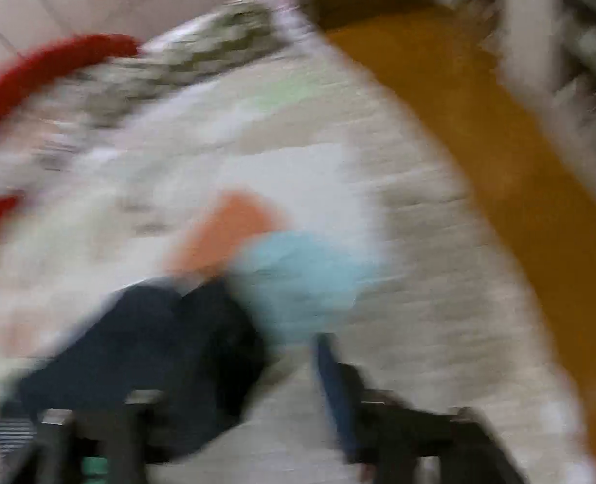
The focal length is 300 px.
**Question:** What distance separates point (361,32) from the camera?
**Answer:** Roughly 60.9 inches

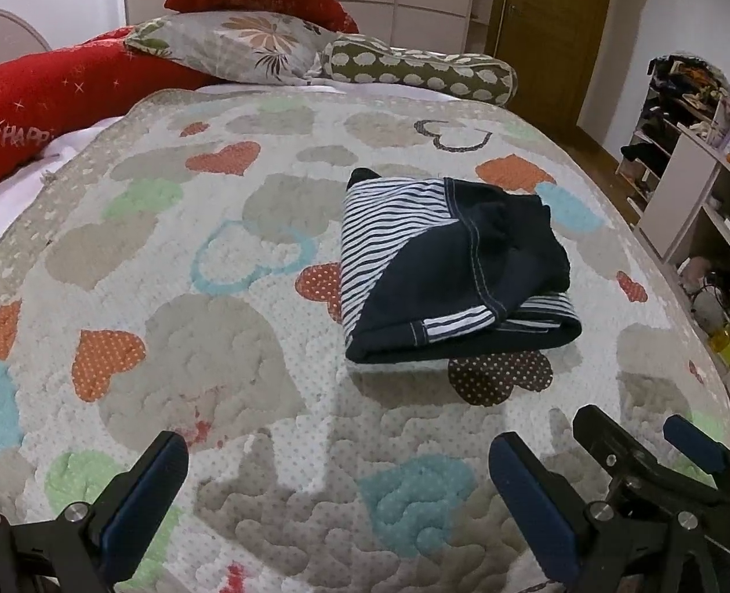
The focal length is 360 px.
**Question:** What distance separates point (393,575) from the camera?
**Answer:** Roughly 5.1 inches

